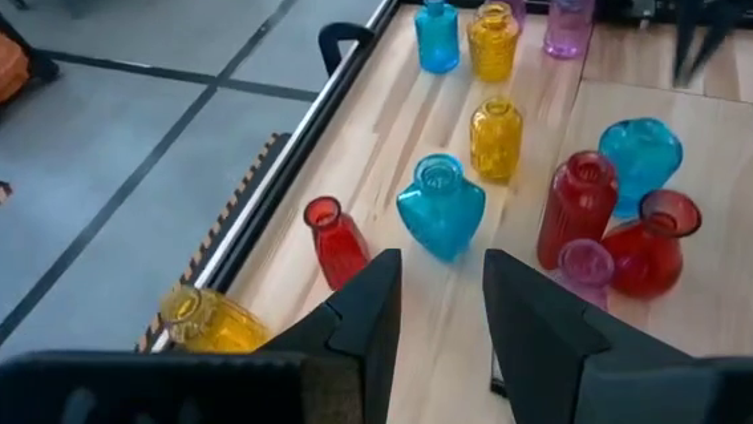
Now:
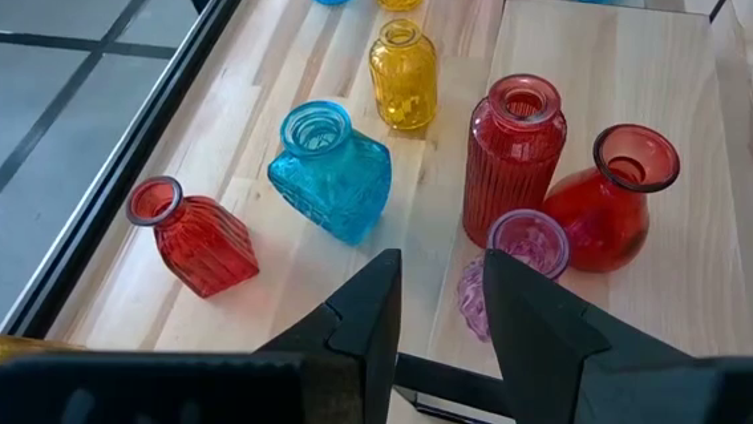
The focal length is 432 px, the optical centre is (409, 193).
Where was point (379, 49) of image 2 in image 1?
[479, 116]
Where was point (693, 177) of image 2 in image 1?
[728, 233]
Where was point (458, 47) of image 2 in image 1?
[538, 114]
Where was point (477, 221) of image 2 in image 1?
[549, 251]
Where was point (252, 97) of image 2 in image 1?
[372, 142]
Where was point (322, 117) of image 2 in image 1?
[442, 165]
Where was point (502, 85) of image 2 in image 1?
[577, 156]
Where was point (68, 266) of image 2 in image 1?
[238, 254]
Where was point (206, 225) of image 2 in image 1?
[349, 234]
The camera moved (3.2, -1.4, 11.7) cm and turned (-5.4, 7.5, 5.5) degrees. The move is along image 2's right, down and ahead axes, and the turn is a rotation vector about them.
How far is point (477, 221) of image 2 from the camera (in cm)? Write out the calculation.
Same point in image 1: (549, 251)
Lens distortion: small
With the camera's turn undone = (549, 251) rotated by (5.4, -7.5, -5.5) degrees = (491, 198)
Parallax in y = 198 - 221 = -23 px
Pixels from centre = 198 - 193 = 5 px
Depth = (focal length * move down - pixels from centre * move ahead) / parallax = (432 * (-1.4) - 5 * 11.7) / (-23) = (-604.8 - 58.5) / (-23) = -663.3 / (-23) = 28.8 cm
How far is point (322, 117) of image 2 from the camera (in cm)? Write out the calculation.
Same point in image 1: (442, 165)
Lens distortion: small
With the camera's turn undone = (442, 165) rotated by (5.4, -7.5, -5.5) degrees = (381, 123)
Parallax in x = 381 - 322 = 59 px
Pixels from centre = 381 - 409 = -28 px
Depth = (focal length * move right - pixels from centre * move ahead) / parallax = (432 * 3.2 - (-28) * 11.7) / 59 = (1382.4 - (-327.6)) / 59 = 1710 / 59 = 29.0 cm
